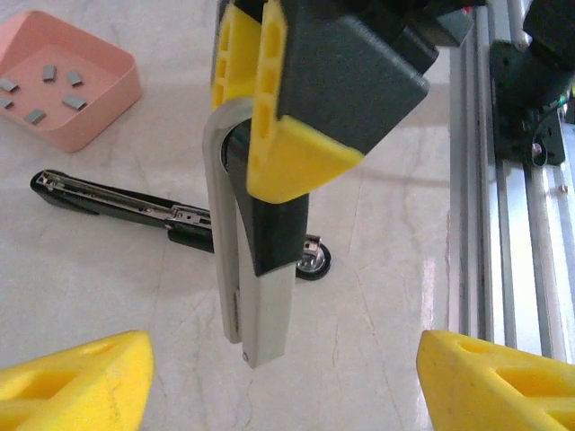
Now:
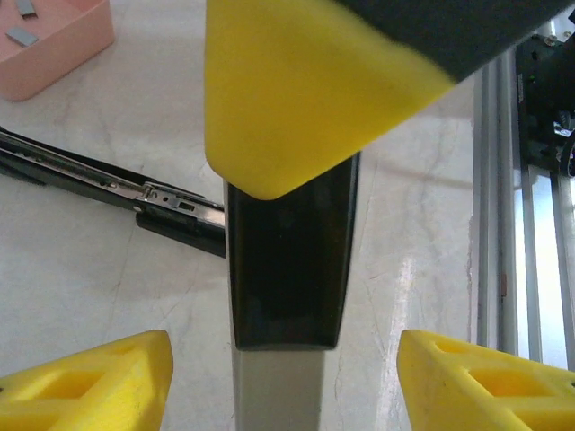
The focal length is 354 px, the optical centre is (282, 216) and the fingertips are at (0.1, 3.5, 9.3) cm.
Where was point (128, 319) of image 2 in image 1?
[166, 312]
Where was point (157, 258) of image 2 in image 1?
[186, 264]
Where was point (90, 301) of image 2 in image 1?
[138, 300]
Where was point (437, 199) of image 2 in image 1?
[417, 198]
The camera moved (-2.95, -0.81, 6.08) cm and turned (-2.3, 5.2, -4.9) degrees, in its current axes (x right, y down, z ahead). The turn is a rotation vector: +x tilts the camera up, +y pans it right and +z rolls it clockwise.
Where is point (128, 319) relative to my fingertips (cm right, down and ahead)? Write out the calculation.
Same point in image 1: (166, 312)
Lens distortion: small
Corrected for the turn = (166, 312) rotated by (2.3, -5.2, 4.9) degrees = (123, 288)
Parallax in y = 288 - 319 = -31 px
Pixels from centre = 288 - 216 = 72 px
Depth = (focal length * move down - pixels from centre * move ahead) / parallax = (354 * (-0.81) - 72 * 6.08) / (-31) = (-286.74 - 437.76) / (-31) = -724.5 / (-31) = 23.4 cm
Right of the camera = (x - centre x) * depth / focal length = (128 - 282) * 23.4 / 354 = -10.2 cm
Down from the camera = (y - centre y) * depth / focal length = (319 - 216) * 23.4 / 354 = 6.8 cm
Offset = (right, down, depth) - fingertips = (-10.2, 6.8, 23.4) - (0.1, 3.5, 9.3) = (-10.3, 3.3, 14.1) cm
Is that point where the fingertips would close? no
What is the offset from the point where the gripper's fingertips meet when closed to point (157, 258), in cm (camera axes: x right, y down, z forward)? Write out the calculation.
Same point in image 1: (186, 264)
Lens distortion: small
Corrected for the turn = (186, 264) rotated by (2.3, -5.2, 4.9) degrees = (148, 241)
Parallax in y = 241 - 258 = -17 px
Pixels from centre = 241 - 216 = 25 px
Depth = (focal length * move down - pixels from centre * move ahead) / parallax = (354 * (-0.81) - 25 * 6.08) / (-17) = (-286.74 - 152) / (-17) = -438.74 / (-17) = 25.8 cm
Right of the camera = (x - centre x) * depth / focal length = (157 - 282) * 25.8 / 354 = -9.1 cm
Down from the camera = (y - centre y) * depth / focal length = (258 - 216) * 25.8 / 354 = 3.1 cm
Offset = (right, down, depth) - fingertips = (-9.1, 3.1, 25.8) - (0.1, 3.5, 9.3) = (-9.2, -0.4, 16.5) cm
Is that point where the fingertips would close? no
